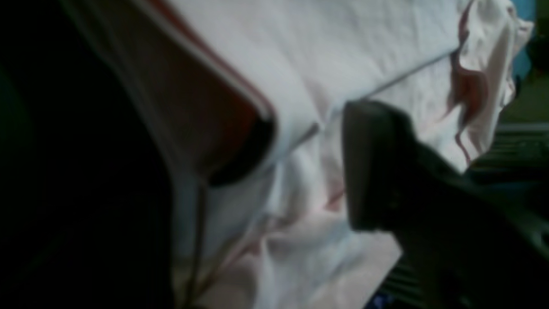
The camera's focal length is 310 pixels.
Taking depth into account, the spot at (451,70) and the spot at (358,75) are 16.5 cm apart.
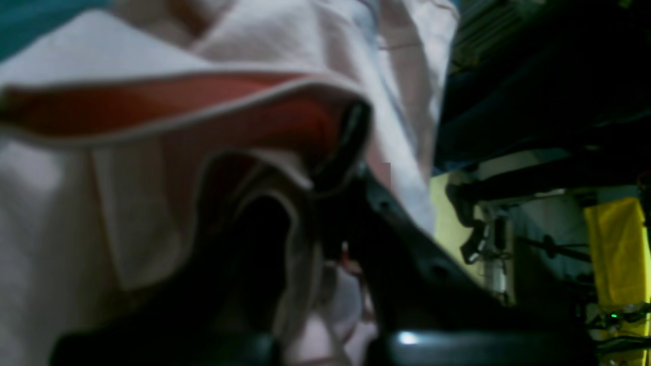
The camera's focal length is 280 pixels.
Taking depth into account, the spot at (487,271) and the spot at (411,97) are 183.5 cm apart.
